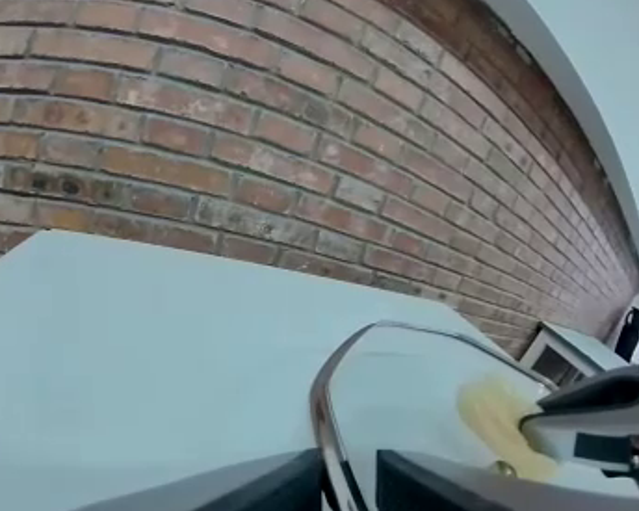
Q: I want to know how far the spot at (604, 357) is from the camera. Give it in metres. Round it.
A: Around 0.98 metres.
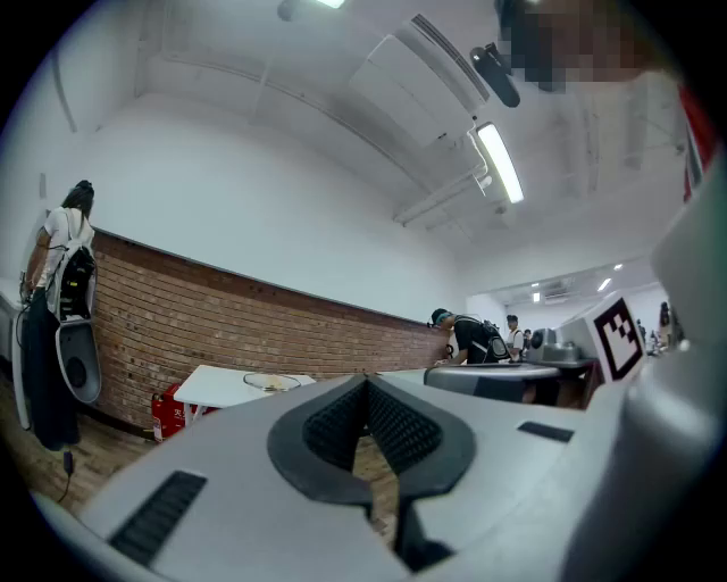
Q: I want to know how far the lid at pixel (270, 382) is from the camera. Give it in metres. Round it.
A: Around 0.89 metres.
